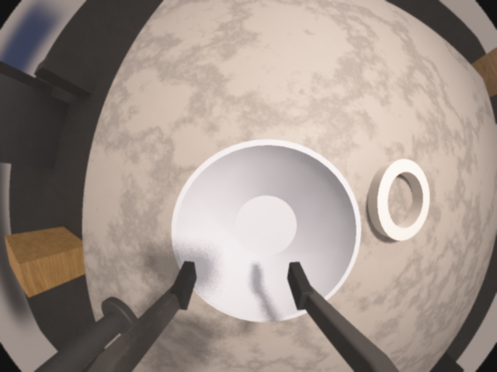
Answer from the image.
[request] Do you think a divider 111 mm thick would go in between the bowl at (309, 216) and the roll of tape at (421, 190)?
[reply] no
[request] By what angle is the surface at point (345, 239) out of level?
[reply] 63°
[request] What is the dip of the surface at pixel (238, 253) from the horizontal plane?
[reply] 54°
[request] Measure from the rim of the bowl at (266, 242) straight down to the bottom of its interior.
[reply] 69 mm
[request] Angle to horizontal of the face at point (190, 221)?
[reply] 62°
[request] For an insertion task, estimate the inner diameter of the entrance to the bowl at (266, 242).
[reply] 158 mm
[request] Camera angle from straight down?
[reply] 5°
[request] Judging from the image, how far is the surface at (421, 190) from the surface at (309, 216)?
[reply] 182 mm
